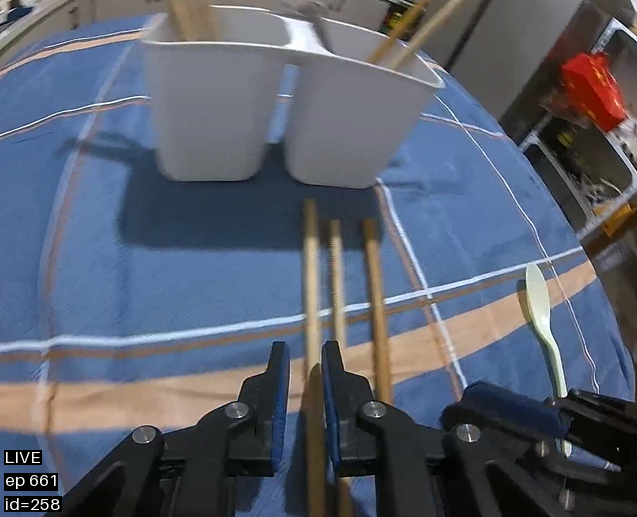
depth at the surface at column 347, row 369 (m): 0.141
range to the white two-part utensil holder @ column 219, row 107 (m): 0.129
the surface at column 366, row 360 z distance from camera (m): 0.146
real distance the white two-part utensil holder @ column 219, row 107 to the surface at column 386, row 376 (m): 0.156
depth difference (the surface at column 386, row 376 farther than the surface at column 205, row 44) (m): 0.046
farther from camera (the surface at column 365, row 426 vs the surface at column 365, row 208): surface at column 365, row 208
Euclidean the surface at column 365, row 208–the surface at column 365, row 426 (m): 0.150
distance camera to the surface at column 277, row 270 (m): 0.158
